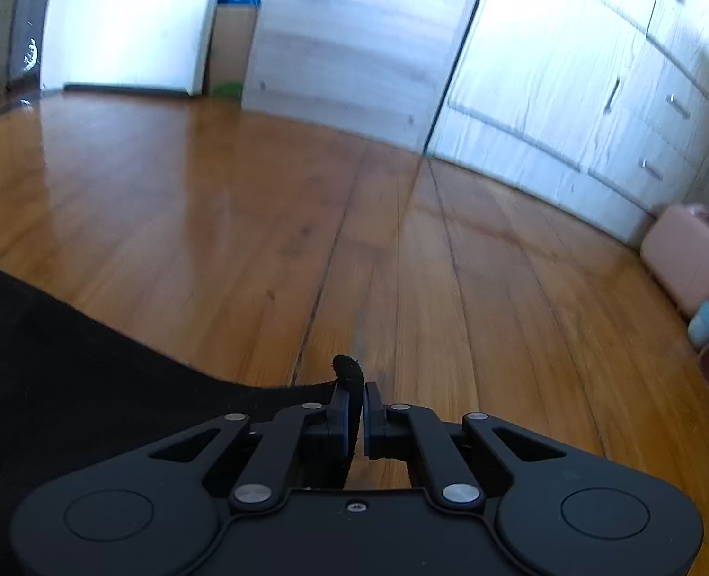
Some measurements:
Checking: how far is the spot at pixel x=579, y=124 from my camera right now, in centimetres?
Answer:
66cm
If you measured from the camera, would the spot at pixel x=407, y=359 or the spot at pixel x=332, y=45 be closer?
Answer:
the spot at pixel x=407, y=359
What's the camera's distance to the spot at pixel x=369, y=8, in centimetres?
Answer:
60cm
